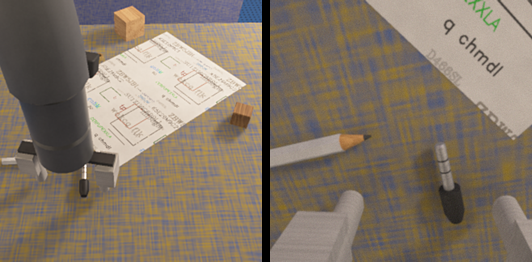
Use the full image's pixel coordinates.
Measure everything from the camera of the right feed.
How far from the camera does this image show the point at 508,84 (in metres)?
0.12

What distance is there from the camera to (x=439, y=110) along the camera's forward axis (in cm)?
12.9

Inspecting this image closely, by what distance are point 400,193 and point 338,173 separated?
4.1cm

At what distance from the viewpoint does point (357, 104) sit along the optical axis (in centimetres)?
13.2

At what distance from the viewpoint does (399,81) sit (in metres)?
0.12

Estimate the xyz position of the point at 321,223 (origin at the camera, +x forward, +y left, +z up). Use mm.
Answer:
(105, 35, -41)

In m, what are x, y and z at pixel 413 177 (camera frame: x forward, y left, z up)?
(0.146, -0.008, -0.029)

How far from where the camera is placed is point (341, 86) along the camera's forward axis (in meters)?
0.13

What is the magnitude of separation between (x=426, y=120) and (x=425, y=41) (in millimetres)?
41

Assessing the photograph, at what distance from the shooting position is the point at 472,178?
0.14 m

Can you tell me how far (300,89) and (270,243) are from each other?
0.12 meters

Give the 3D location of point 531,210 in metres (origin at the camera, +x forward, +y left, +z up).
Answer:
(0.149, -0.085, -0.052)

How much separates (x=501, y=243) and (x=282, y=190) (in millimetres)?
152

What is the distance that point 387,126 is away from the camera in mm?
135

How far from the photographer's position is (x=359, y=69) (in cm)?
12.5

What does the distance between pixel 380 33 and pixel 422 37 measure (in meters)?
0.02

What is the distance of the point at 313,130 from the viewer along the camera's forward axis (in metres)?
0.14
